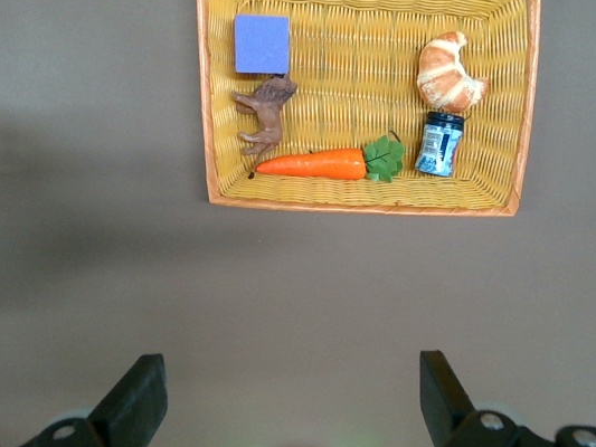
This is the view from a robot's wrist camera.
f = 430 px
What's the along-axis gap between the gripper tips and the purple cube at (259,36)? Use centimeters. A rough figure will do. Something like 35 cm.
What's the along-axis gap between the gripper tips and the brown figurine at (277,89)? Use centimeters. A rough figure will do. Something like 39 cm.
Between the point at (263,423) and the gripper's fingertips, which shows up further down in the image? The point at (263,423) is further down in the image.
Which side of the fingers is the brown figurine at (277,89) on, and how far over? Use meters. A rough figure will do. Looks like 0.04 m left.
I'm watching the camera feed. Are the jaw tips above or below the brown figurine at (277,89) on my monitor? The jaw tips appear below the brown figurine at (277,89) in the picture.
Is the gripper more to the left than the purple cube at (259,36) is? No.
